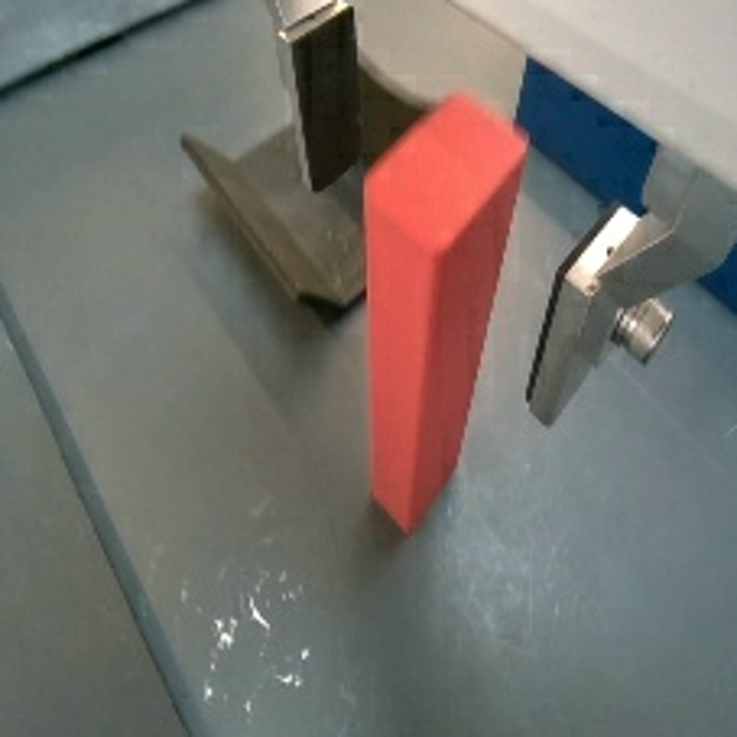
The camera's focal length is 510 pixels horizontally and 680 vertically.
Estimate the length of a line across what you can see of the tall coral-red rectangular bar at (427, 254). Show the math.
Actual span ≈ 14.9 cm
Edges: (373, 496), (463, 94)
Apparent span = √((463 − 373)² + (496 − 94)²) = 412 px
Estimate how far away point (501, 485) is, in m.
0.255
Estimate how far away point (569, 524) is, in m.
0.248
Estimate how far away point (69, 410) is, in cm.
26.4
